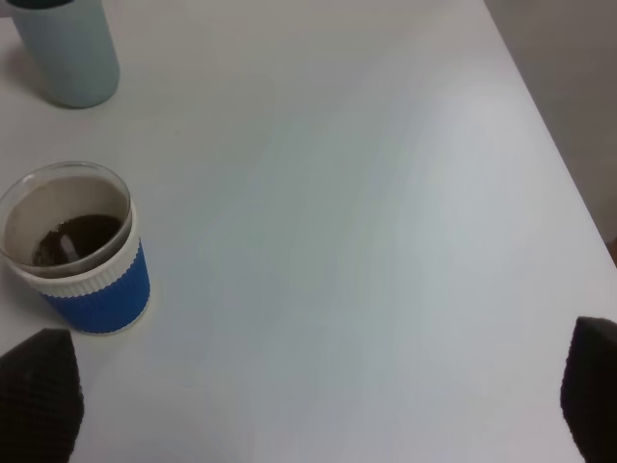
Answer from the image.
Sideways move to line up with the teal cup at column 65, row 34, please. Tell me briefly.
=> Probably 174 millimeters left.
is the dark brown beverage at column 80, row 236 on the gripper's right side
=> no
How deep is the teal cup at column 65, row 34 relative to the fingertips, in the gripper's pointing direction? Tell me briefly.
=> About 370 millimeters along the axis.
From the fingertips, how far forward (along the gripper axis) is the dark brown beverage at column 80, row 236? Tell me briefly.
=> Still 214 millimeters.
